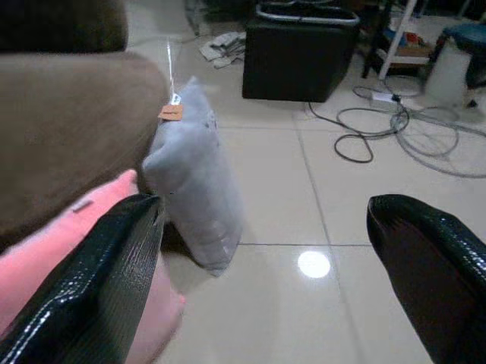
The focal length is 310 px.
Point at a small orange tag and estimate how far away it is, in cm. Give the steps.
Position in the image: (171, 113)
Opposite edges: (160, 112), (182, 112)
Size in the image = 182 - 160 = 22 px
True size ~ 4.1 cm
Distance from the camera = focal length * true size / size in the image = 310 * 4.1 / 22 = 57.8 cm
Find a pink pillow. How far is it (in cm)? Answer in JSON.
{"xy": [27, 263], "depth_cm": 32.9}
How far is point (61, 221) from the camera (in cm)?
37.0
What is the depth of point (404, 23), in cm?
140.3
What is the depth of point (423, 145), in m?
1.172
